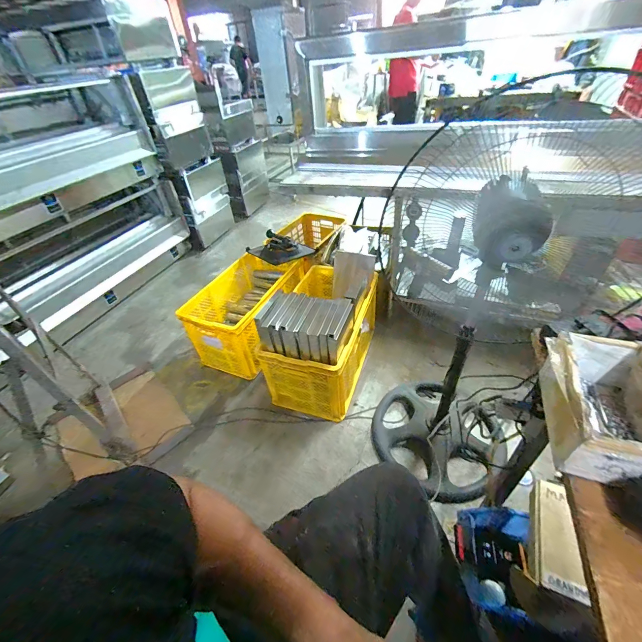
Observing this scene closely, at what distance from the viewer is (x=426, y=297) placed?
1647 mm

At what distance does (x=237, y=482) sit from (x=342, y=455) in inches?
16.10

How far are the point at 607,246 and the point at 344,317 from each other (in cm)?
116.9

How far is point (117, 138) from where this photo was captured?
1981 millimetres

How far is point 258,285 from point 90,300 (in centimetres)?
108.0

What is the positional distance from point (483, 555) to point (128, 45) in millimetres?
2871

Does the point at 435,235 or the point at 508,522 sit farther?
the point at 435,235

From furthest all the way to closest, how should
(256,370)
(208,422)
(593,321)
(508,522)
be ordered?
(256,370), (208,422), (508,522), (593,321)

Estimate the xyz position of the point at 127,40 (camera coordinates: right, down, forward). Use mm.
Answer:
(-1119, -1624, 1834)

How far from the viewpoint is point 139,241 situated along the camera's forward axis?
2.33 metres

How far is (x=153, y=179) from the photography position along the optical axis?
230.1cm

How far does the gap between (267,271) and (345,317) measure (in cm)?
103.1

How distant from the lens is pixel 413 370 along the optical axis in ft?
5.55

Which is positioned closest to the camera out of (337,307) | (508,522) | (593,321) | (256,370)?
(593,321)

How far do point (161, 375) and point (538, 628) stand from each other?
165.2 cm

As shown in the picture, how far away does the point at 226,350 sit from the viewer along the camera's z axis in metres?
1.44

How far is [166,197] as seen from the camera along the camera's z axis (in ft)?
8.00

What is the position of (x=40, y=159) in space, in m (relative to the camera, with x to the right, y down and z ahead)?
(-1.444, -0.833, 1.631)

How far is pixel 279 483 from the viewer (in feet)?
3.93

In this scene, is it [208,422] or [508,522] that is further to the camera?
[208,422]

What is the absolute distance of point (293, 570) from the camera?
0.33 meters

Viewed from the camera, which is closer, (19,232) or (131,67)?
(19,232)

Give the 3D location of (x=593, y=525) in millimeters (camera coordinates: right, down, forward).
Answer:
(261, 195, 303)
